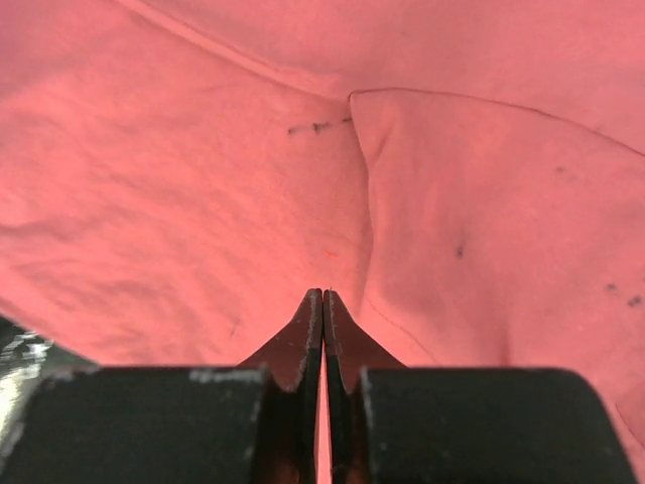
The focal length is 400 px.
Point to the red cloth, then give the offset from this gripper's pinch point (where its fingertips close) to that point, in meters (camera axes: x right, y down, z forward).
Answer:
(202, 171), offset (-0.065, -0.059, 0.063)

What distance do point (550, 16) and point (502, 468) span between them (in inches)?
8.24

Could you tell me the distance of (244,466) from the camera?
0.031 meters

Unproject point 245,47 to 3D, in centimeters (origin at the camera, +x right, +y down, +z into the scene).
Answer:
(-4.0, -9.8, 19.4)

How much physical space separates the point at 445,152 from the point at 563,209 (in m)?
0.063

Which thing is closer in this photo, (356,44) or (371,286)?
(356,44)

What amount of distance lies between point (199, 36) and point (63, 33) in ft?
0.246

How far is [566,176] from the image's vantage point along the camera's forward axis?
0.186m

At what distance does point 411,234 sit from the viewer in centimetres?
20.7

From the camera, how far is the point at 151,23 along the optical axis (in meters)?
0.198

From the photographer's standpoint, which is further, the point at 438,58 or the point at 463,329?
the point at 463,329

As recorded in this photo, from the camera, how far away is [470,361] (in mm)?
217

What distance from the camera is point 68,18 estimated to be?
0.203 metres

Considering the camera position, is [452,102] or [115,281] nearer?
[452,102]

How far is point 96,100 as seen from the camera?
21.0cm

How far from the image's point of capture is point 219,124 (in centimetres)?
20.6

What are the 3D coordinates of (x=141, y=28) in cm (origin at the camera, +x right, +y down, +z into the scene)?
(-9.4, -11.1, 19.9)

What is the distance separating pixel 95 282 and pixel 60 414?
0.230m
